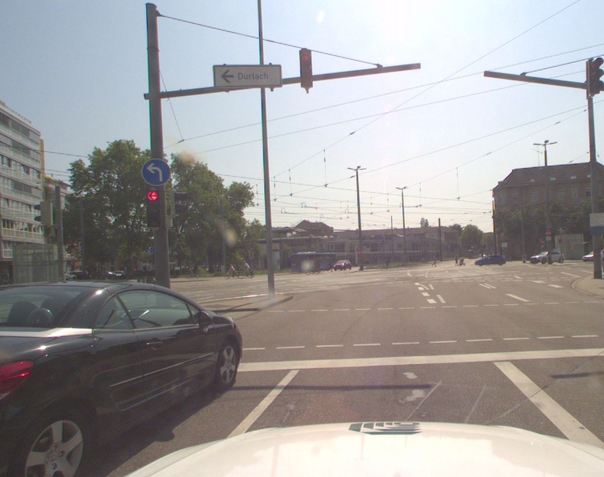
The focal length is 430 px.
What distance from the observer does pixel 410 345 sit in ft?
24.3

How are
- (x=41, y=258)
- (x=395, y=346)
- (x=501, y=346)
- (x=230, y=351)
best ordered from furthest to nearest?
1. (x=41, y=258)
2. (x=395, y=346)
3. (x=501, y=346)
4. (x=230, y=351)

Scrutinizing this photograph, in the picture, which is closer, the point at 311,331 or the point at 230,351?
the point at 230,351

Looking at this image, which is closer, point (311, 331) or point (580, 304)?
point (311, 331)

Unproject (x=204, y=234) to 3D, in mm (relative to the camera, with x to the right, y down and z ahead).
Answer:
(-14377, -483, 71358)

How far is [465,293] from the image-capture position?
707 inches

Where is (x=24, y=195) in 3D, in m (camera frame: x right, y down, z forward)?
(-37.79, -5.75, 69.03)

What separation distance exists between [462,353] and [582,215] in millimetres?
80450

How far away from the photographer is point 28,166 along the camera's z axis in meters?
70.7

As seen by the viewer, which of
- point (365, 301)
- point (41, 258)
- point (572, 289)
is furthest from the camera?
point (41, 258)

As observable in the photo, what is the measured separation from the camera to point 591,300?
13.4 meters

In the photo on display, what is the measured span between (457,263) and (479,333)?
5818 cm

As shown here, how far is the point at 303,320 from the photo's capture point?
11472 millimetres

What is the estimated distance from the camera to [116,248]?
69.3 m

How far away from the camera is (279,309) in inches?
557

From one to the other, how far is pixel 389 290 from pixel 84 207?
183ft

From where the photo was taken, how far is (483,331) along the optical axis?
8295mm

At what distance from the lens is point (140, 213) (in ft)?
234

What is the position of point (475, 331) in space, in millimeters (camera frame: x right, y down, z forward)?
(3612, 1905, 8363)

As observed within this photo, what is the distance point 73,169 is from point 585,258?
7308 centimetres

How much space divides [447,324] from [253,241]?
60.6 metres

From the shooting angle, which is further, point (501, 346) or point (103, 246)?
point (103, 246)

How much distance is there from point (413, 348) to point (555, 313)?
5804 mm
